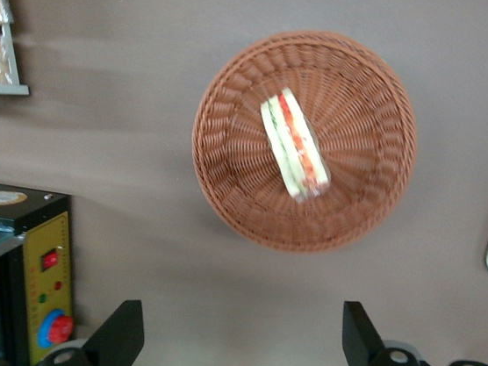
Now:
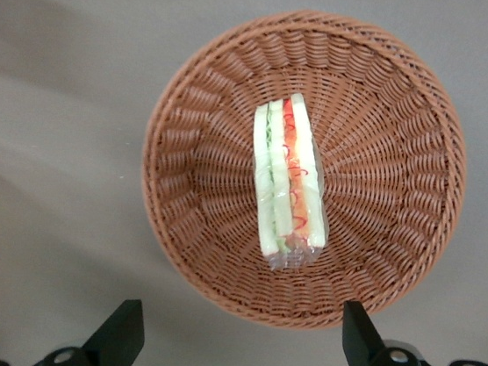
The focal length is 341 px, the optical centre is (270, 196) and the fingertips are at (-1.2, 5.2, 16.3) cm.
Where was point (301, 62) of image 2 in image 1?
[283, 66]
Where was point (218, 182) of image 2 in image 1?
[246, 163]
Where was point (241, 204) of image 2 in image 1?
[267, 175]
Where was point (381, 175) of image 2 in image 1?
[359, 130]
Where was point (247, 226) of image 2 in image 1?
[274, 189]
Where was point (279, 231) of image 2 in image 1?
[297, 178]
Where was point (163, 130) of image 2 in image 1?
[203, 137]
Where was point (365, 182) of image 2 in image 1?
[348, 137]
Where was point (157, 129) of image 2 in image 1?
[199, 137]
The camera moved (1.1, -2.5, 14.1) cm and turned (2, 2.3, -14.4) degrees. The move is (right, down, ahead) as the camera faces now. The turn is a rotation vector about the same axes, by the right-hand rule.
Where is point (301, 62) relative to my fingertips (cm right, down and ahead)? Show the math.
Same point in image 1: (283, 66)
Lens distortion: small
Without the rotation = (283, 66) rotated by (-2, -2.3, 14.4) degrees = (299, 85)
Disparity in y = 85 − 62 = 23 px
Pixels from centre = 85 − 196 = -111 px
Depth = (focal length × move down − pixels from centre × move ahead) ÷ disparity = (341 × (-2.5) − (-111) × 14.1) ÷ 23 = (-852.5 − (-1565.1)) ÷ 23 = 712.6 ÷ 23 = 31.0 cm
Right of the camera = (x − centre x) × depth ÷ focal length = (301 − 270) × 31.0 ÷ 341 = 2.8 cm
Down from the camera = (y − centre y) × depth ÷ focal length = (62 − 196) × 31.0 ÷ 341 = -12.2 cm
From the fingertips = (right, down, depth) − fingertips = (2.8, -12.2, 31.0) − (-1.2, 5.2, 16.3) = (4.0, -17.4, 14.7) cm
Is that point where the fingertips would close? no
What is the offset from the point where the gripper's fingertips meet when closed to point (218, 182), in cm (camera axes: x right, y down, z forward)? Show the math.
Same point in image 1: (246, 163)
Lens distortion: small
Without the rotation = (246, 163) rotated by (-2, -2.3, 14.4) degrees = (240, 168)
Disparity in x = 240 − 218 = 22 px
Pixels from centre = 240 − 270 = -30 px
Depth = (focal length × move right − pixels from centre × move ahead) ÷ disparity = (341 × 1.1 − (-30) × 14.1) ÷ 22 = (375.1 − (-423)) ÷ 22 = 798.1 ÷ 22 = 36.3 cm
Right of the camera = (x − centre x) × depth ÷ focal length = (218 − 270) × 36.3 ÷ 341 = -5.5 cm
Down from the camera = (y − centre y) × depth ÷ focal length = (182 − 196) × 36.3 ÷ 341 = -1.5 cm
From the fingertips = (right, down, depth) − fingertips = (-5.5, -1.5, 36.3) − (-1.2, 5.2, 16.3) = (-4.3, -6.7, 20.0) cm
Is that point where the fingertips would close? no
